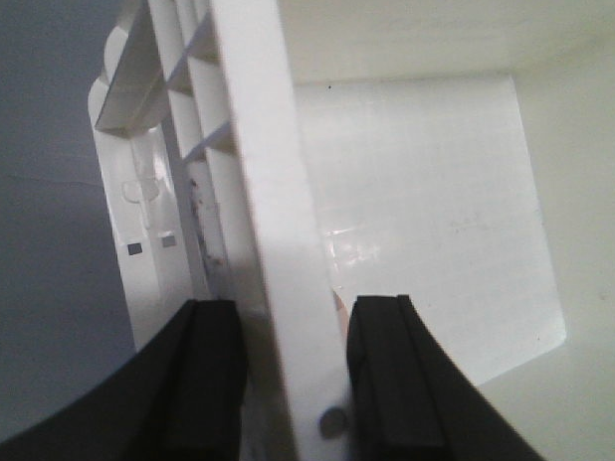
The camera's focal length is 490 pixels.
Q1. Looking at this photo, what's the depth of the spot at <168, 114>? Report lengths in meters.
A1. 0.32 meters

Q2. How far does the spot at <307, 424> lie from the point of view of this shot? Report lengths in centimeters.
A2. 9 centimeters

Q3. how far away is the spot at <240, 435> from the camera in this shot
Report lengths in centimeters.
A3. 9 centimeters

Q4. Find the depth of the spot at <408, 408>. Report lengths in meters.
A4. 0.07 meters

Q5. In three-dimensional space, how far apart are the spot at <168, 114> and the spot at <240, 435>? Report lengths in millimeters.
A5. 266 millimeters

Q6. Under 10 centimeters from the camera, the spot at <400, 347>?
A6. Yes

